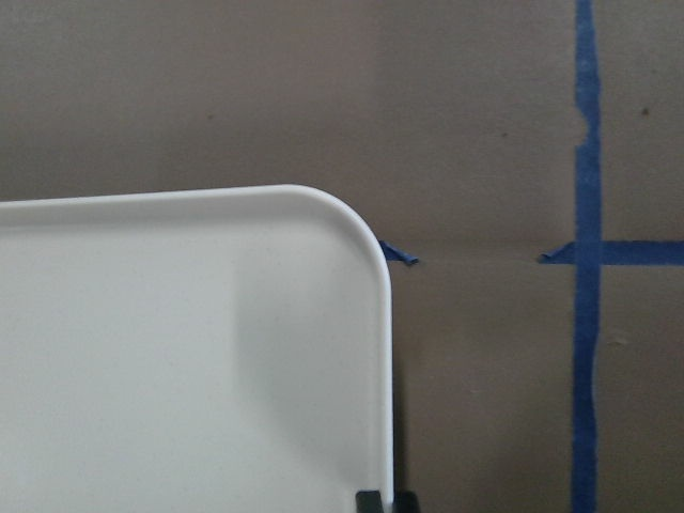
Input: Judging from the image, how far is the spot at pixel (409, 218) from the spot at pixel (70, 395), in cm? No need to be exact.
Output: Roughly 17 cm.
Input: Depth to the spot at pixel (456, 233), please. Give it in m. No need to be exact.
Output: Roughly 0.23 m from the viewpoint.
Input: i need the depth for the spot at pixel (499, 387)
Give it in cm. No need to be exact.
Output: 22 cm.
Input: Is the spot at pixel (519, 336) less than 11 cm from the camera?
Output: No
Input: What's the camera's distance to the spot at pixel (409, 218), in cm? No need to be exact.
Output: 24 cm.
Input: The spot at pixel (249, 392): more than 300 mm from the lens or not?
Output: No
